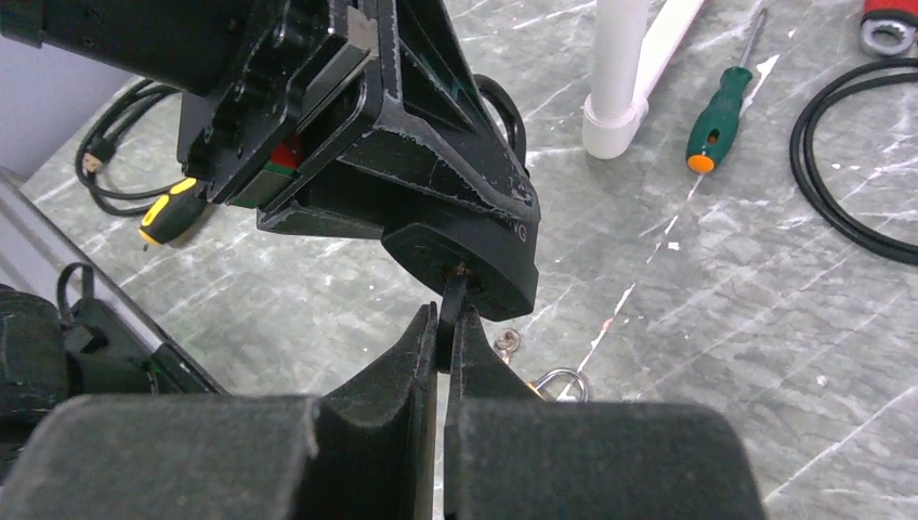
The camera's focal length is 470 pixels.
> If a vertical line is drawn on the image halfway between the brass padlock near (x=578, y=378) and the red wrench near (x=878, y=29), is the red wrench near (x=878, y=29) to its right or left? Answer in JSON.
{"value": "right"}
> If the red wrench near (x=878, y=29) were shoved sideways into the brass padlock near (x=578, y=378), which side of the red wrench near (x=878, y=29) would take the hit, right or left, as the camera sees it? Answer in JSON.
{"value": "left"}
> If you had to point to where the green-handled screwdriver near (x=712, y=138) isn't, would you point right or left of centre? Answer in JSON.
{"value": "left"}
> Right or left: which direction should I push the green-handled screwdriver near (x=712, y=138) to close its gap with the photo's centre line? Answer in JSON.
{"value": "left"}
